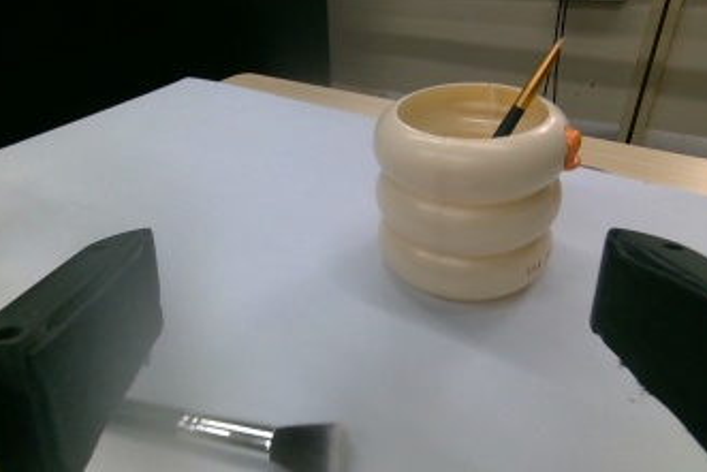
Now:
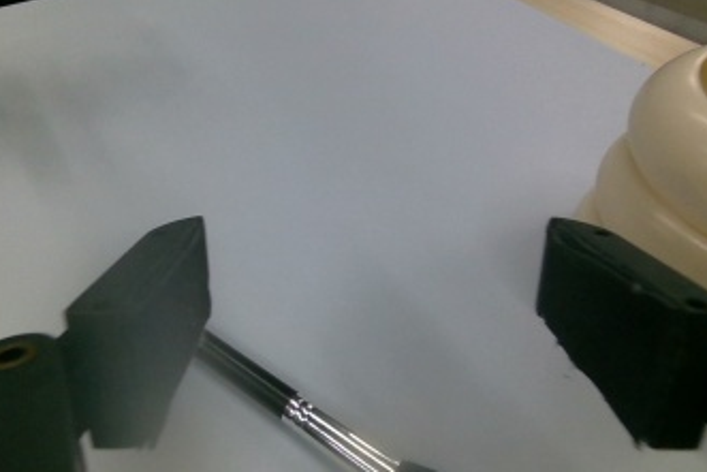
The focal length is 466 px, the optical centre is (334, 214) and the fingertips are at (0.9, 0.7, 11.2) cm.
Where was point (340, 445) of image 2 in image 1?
[227, 432]
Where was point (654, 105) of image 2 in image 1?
[384, 139]
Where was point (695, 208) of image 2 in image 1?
[416, 186]
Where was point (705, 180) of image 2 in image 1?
[414, 167]
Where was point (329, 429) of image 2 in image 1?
[219, 428]
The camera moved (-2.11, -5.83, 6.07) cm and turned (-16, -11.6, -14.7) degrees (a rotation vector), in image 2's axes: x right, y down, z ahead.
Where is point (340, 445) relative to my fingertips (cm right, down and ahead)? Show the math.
In image 1: (227, 432)
Lens distortion: small
Corrected for the turn = (227, 432) rotated by (16, 11.6, 14.7) degrees = (297, 267)
Disparity in y = 267 − 445 = -178 px
Pixels from centre = 267 − 214 = 53 px
Depth = (focal length × move down − pixels from centre × move ahead) ÷ disparity = (466 × (-5.83) − 53 × 6.07) ÷ (-178) = (-2716.78 − 321.71) ÷ (-178) = -3038.49 ÷ (-178) = 17.1 cm
Right of the camera = (x − centre x) × depth ÷ focal length = (340 − 334) × 17.1 ÷ 466 = 0.2 cm
Down from the camera = (y − centre y) × depth ÷ focal length = (445 − 214) × 17.1 ÷ 466 = 8.5 cm
Offset = (right, down, depth) − fingertips = (0.2, 8.5, 17.1) − (0.9, 0.7, 11.2) = (-0.7, 7.8, 5.9) cm
Between the fingers? no
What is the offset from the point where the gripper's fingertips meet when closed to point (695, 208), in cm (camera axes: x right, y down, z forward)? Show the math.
In image 1: (416, 186)
Lens distortion: small
Corrected for the turn = (416, 186) rotated by (16, 11.6, 14.7) degrees = (548, 83)
Disparity in x = 548 − 695 = -147 px
Pixels from centre = 548 − 334 = 214 px
Depth = (focal length × move right − pixels from centre × move ahead) ÷ disparity = (466 × (-2.11) − 214 × 6.07) ÷ (-147) = (-983.26 − 1298.98) ÷ (-147) = -2282.24 ÷ (-147) = 15.5 cm
Right of the camera = (x − centre x) × depth ÷ focal length = (695 − 334) × 15.5 ÷ 466 = 12.0 cm
Down from the camera = (y − centre y) × depth ÷ focal length = (208 − 214) × 15.5 ÷ 466 = -0.2 cm
Offset = (right, down, depth) − fingertips = (12.0, -0.2, 15.5) − (0.9, 0.7, 11.2) = (11.1, -0.9, 4.3) cm
Between the fingers? no
